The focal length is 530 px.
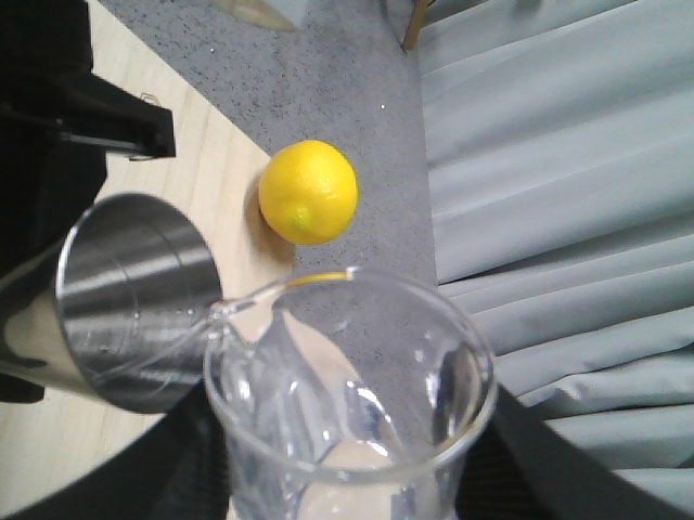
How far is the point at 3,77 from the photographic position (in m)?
0.14

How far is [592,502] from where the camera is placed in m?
0.07

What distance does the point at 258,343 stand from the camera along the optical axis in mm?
112

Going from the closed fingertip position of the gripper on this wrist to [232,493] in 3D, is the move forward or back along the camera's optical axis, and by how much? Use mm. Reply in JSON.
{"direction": "back", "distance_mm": 19}

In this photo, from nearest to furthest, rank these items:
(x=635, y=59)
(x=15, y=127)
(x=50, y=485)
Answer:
(x=15, y=127), (x=50, y=485), (x=635, y=59)

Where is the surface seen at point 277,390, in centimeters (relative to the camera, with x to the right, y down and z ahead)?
(-1.6, 3.0, 11.3)

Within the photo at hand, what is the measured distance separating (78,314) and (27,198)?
38 mm

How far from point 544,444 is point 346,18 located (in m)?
0.65

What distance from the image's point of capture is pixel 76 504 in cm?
6.4

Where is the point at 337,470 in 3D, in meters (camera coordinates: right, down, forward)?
(-0.002, 0.033, 0.078)

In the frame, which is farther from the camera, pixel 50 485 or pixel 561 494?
pixel 50 485

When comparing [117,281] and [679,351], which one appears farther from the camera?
[679,351]

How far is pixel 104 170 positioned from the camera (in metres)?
0.16

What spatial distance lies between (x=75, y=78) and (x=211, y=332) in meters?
0.08

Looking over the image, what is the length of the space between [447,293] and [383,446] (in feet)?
1.90

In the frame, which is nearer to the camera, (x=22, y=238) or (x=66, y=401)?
(x=22, y=238)

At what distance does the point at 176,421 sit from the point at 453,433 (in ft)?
0.18

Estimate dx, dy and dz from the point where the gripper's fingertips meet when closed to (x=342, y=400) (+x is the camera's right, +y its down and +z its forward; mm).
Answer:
(-3, 2, 1)

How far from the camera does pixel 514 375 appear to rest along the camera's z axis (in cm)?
58.1

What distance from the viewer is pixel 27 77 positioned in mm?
136

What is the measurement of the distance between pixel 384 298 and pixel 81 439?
6.97 inches

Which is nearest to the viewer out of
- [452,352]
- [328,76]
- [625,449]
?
[452,352]

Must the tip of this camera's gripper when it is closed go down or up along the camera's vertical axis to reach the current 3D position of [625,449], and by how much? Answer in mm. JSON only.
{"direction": "down", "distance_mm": 154}

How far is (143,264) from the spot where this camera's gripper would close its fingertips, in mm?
57

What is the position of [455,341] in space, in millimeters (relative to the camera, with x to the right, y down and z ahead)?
(21, 19, 107)

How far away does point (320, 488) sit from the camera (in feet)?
0.26

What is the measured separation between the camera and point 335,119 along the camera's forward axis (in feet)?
1.80
